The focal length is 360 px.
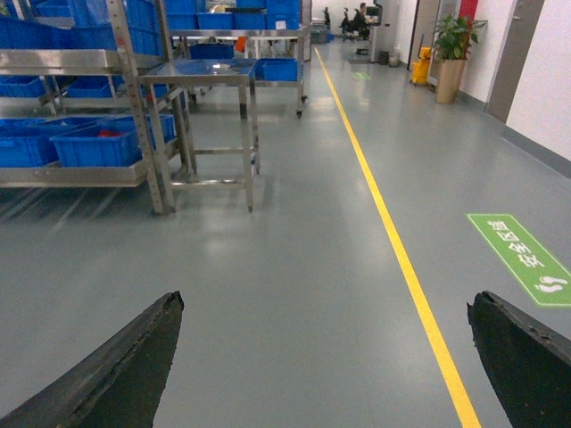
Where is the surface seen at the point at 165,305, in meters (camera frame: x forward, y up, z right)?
(0.090, -0.021, -0.032)

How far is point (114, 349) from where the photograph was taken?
7.5cm

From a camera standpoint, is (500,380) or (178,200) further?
(178,200)

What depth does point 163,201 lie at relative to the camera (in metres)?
2.143

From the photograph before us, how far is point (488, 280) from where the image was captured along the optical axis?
5.331ft

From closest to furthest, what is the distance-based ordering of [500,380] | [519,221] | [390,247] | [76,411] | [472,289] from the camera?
1. [76,411]
2. [500,380]
3. [472,289]
4. [390,247]
5. [519,221]

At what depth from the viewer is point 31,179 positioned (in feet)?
6.025

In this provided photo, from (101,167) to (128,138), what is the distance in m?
0.202

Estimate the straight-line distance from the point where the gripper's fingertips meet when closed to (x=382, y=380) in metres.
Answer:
1.232

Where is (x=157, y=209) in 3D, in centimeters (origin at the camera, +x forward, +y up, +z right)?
(210.3, 7.1, -78.9)

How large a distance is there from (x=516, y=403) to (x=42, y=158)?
7.446 ft

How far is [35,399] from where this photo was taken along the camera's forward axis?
0.203 feet

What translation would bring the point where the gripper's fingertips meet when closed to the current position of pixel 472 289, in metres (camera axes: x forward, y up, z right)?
(1.473, -0.275, 0.790)

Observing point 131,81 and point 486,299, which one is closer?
point 486,299

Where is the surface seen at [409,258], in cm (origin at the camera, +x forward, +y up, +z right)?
(176.6, -17.9, 58.4)

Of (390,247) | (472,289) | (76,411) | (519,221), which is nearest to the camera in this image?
(76,411)

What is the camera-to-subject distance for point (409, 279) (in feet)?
5.320

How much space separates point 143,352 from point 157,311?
0.47 inches

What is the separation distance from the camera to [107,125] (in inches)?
86.43

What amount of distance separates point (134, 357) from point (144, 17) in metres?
2.463

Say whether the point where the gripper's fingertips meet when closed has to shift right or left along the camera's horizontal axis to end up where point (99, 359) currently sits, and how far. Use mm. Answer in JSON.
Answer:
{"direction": "left", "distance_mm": 48}

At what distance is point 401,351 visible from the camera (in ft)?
4.207

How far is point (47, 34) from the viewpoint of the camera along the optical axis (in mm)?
1934

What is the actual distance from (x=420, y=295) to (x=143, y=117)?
5.208ft

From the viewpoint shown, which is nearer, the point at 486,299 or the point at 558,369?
the point at 558,369

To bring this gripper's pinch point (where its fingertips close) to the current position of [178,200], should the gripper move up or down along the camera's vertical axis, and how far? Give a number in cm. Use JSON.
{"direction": "up", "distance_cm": 16.4}
